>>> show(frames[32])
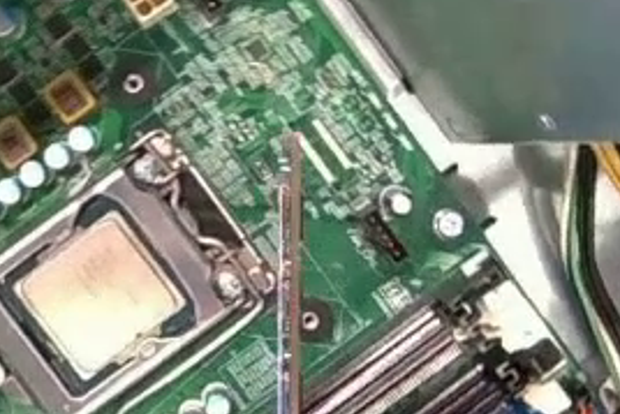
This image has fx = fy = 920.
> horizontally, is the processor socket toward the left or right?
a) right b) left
b)
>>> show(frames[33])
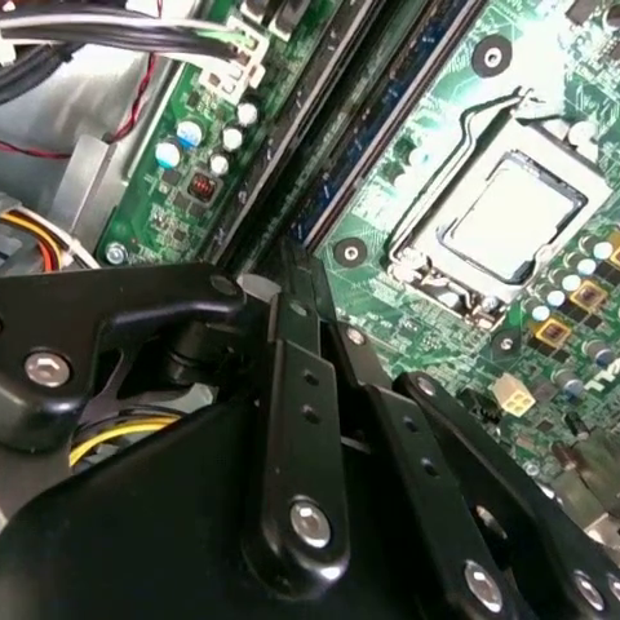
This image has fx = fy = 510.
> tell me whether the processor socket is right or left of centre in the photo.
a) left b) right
b)
